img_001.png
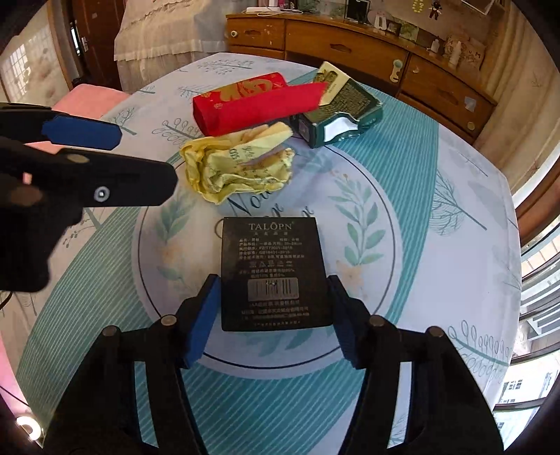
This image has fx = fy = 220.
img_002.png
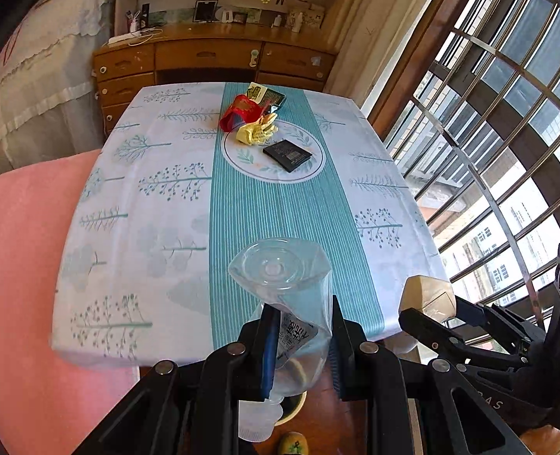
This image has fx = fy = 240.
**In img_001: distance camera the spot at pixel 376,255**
Along the camera's viewing axis, the spot at pixel 376,255 is 0.141 m out.

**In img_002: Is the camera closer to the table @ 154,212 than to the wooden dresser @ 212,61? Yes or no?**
yes

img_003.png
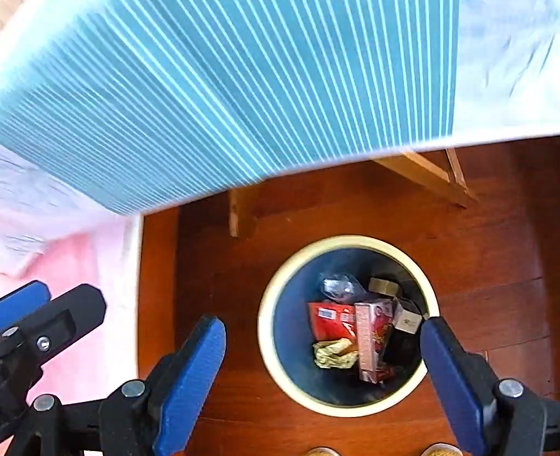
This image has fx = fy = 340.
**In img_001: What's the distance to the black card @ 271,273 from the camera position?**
The camera sees the black card @ 271,273 at a depth of 0.115 m.

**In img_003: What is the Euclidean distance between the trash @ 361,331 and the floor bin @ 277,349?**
The trash @ 361,331 and the floor bin @ 277,349 are 0.163 m apart.

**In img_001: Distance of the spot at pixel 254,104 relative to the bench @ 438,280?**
The vector from the bench @ 438,280 to the spot at pixel 254,104 has a length of 0.192 m.

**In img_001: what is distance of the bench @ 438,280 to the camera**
The bench @ 438,280 lies at roughly 0.129 m from the camera.

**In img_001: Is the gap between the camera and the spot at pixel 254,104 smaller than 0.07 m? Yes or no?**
no

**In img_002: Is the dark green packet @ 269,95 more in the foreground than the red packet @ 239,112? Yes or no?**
no

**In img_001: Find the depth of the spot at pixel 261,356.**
The estimated depth of the spot at pixel 261,356 from the camera is 0.108 m.

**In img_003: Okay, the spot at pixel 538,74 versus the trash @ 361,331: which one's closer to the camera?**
Between the spot at pixel 538,74 and the trash @ 361,331, the lens is nearest to the spot at pixel 538,74.

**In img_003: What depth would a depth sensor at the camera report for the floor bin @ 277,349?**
The scene depth at the floor bin @ 277,349 is 0.428 m.

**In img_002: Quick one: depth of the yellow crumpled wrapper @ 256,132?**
Along the camera's viewing axis, the yellow crumpled wrapper @ 256,132 is 0.427 m out.

